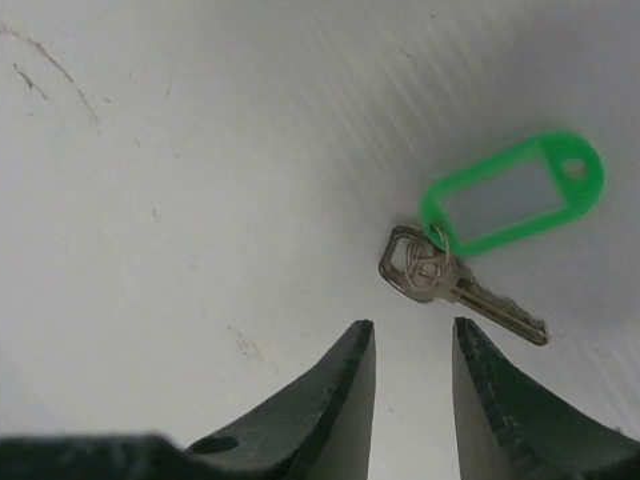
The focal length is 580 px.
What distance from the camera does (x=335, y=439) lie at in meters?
0.077

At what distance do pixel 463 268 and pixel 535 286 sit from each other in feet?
0.067

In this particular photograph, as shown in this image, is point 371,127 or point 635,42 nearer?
point 635,42

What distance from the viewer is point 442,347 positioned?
175 mm

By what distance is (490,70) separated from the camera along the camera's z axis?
0.127 meters

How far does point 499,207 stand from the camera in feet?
0.460

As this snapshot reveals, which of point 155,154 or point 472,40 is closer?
point 472,40

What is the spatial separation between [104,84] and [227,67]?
5.1cm

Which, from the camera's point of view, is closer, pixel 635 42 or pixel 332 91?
pixel 635 42

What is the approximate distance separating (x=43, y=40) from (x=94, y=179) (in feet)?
0.157

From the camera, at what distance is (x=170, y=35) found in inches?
6.78

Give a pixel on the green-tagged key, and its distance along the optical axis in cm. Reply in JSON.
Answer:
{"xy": [508, 194], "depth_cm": 13.7}

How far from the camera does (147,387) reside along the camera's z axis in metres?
0.283

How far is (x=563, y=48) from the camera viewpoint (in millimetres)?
116

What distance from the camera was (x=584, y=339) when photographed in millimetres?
146

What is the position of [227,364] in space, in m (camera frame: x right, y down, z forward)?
(-0.036, 0.051, 0.240)

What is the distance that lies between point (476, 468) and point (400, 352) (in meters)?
0.095

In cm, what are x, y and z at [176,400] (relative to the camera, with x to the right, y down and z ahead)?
(-6.4, 7.4, 27.6)
